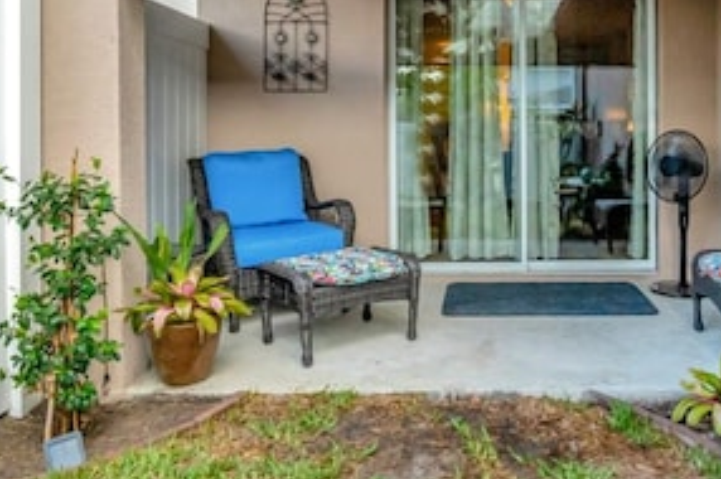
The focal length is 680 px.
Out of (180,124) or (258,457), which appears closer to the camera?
(258,457)

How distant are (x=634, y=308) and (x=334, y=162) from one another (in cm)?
259

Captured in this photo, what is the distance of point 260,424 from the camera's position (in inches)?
124

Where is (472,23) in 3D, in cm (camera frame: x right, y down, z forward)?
(95, -182, 544)

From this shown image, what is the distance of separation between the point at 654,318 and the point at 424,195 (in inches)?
86.6

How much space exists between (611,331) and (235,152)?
118 inches

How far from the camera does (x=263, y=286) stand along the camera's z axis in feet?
13.7

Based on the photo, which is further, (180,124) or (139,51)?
(180,124)

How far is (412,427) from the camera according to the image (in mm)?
3049

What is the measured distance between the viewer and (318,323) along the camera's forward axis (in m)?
4.56

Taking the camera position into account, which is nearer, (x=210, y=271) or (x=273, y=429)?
(x=273, y=429)

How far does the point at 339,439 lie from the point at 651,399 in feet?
4.69

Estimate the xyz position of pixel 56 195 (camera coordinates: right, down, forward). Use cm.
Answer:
(-121, -21, 305)

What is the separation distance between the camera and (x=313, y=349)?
4050mm

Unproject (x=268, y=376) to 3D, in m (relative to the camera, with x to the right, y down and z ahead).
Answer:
(-0.42, 0.66, 3.71)

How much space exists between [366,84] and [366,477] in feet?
11.6

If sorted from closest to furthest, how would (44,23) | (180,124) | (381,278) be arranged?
(44,23)
(381,278)
(180,124)

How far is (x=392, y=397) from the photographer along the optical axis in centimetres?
336

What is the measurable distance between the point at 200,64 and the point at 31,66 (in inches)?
81.3

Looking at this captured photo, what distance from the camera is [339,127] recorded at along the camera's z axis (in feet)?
18.2

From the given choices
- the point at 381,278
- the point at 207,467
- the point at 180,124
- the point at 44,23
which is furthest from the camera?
the point at 180,124

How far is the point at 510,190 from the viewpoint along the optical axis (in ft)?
18.4

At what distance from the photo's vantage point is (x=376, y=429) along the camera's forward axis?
3.05 meters
